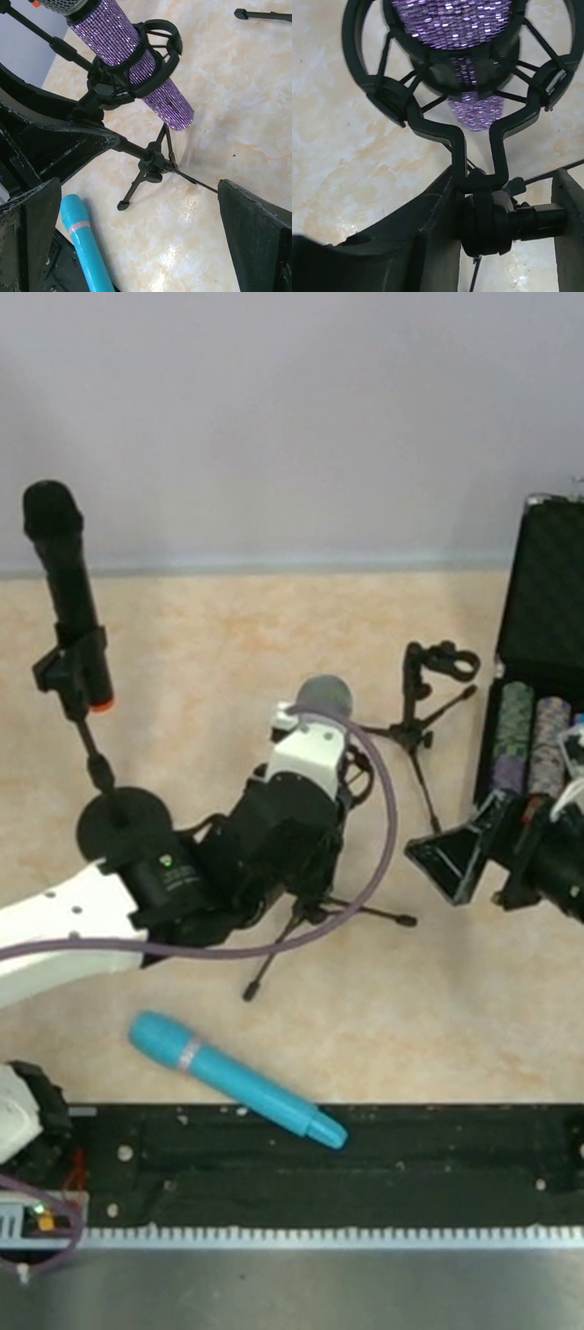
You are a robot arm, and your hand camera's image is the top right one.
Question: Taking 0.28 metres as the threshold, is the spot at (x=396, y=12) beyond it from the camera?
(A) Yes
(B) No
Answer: B

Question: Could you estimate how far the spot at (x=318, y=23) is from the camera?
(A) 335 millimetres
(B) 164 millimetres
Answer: A

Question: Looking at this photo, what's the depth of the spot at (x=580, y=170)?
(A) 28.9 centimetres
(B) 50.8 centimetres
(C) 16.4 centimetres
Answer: A

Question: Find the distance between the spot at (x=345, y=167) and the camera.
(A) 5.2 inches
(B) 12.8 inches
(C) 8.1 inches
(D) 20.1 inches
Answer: B

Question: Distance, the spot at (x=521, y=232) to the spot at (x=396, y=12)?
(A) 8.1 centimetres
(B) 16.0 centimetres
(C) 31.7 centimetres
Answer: A

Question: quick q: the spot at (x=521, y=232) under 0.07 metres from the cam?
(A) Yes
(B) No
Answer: B

